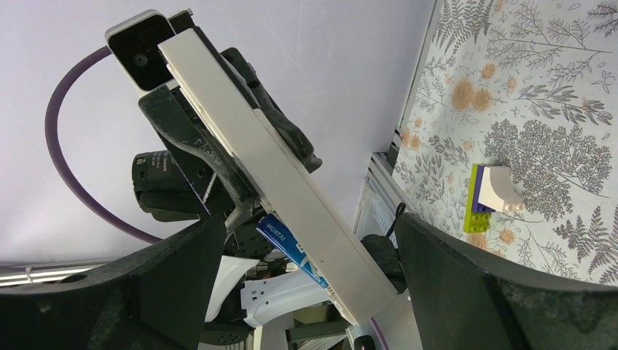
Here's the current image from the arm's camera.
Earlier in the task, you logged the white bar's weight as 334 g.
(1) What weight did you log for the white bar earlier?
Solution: I logged the white bar's weight as 334 g.
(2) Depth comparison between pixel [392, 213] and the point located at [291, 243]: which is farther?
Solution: The farther one is pixel [392, 213].
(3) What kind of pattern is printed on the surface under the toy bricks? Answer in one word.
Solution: Botanical
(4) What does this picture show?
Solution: It shows a wrist-camera view of a long white bar near robot arm equipment, beside a plant-patterned surface with a few toy bricks on it.
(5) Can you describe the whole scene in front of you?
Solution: A long white bar stretches diagonally across the view, in front of robot arm parts in black and white with a purple cable looping at the left. To the right is a pale surface printed with plants, with a small stack of green, purple and white toy bricks on it. Dark, blurry gripper fingers show at the bottom edge.
